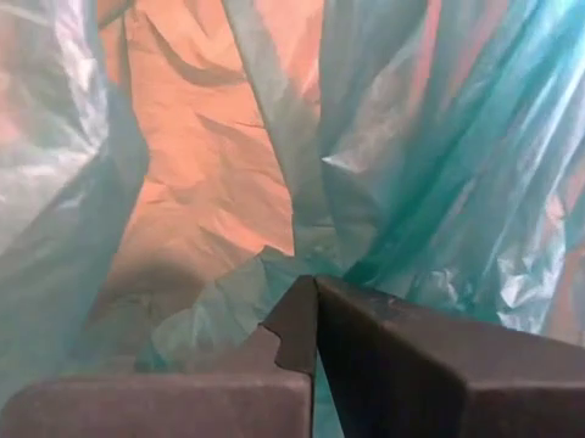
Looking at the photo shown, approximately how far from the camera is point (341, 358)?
0.07 metres

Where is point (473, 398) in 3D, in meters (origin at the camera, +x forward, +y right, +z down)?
(0.036, 0.016, 0.016)

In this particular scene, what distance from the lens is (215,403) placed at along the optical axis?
0.04m

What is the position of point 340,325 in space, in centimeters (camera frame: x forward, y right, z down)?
(7.4, 0.9, 2.0)

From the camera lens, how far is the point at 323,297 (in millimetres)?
90

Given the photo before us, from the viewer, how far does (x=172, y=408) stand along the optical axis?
0.04m

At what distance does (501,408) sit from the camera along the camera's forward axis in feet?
0.12

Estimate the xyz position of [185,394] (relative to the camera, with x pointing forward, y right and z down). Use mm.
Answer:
(36, -10, 16)

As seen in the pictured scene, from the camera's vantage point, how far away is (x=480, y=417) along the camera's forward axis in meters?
0.04

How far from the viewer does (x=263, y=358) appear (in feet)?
0.20

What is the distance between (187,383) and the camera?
0.04 metres

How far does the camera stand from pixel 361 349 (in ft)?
0.22
